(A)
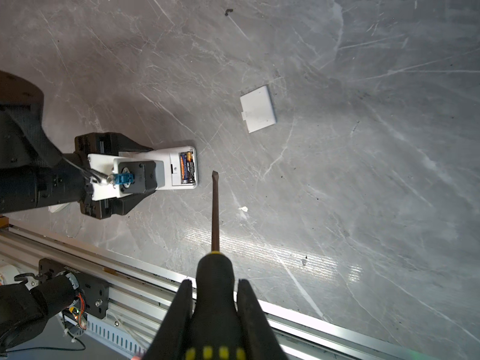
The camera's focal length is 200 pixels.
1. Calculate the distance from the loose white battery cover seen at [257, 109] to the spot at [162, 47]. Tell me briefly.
Roughly 0.190 meters.
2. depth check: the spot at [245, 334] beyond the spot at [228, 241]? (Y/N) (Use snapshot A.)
N
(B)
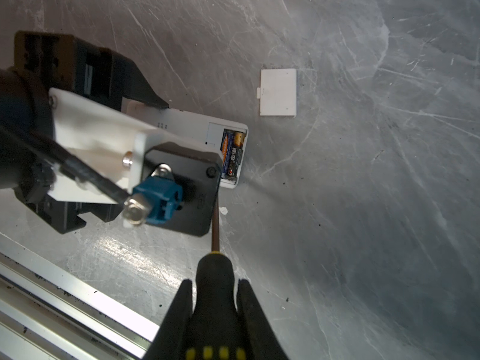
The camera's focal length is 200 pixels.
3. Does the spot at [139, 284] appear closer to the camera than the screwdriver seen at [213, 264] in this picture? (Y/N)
N
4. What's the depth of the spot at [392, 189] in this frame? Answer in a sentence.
I'd estimate 0.227 meters.
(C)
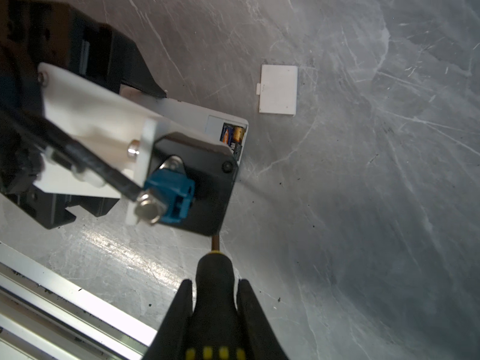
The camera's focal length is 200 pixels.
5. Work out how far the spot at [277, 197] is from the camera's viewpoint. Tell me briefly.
Somewhere near 0.213 meters.
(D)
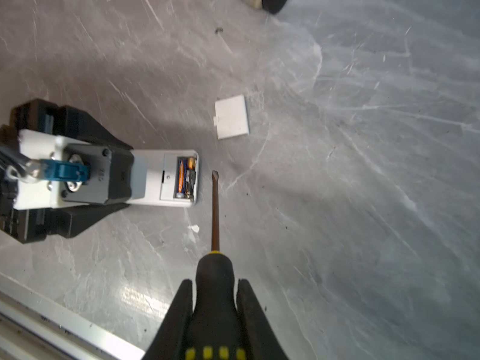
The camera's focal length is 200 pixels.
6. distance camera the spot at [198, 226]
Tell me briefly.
Around 0.223 meters.
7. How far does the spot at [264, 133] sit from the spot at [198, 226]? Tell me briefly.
roughly 0.128 meters
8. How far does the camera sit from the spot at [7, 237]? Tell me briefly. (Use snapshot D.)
Maybe 0.232 meters.
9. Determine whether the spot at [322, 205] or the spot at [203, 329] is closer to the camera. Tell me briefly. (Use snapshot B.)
Looks like the spot at [203, 329].
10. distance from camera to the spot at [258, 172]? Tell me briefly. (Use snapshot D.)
Around 0.235 meters.
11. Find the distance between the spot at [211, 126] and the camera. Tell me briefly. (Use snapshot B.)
0.193 meters, roughly.
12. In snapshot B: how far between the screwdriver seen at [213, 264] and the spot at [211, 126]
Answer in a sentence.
It's about 0.131 meters.
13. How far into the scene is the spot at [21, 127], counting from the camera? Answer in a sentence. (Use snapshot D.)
The camera is 0.141 meters from the spot at [21, 127].
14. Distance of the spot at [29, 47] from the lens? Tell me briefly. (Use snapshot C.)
About 0.083 meters.
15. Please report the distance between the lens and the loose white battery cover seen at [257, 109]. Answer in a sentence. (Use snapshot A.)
I'd estimate 0.281 meters.
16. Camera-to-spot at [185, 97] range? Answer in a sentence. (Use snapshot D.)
It's about 0.267 meters away.
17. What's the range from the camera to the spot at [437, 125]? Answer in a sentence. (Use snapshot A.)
I'd estimate 0.247 meters.
